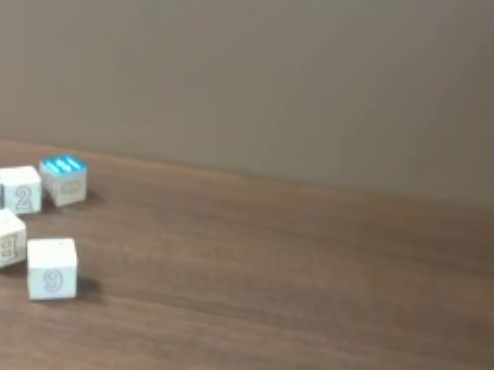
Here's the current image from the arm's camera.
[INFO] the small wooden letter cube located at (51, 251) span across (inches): 1.2
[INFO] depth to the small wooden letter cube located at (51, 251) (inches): 16.4
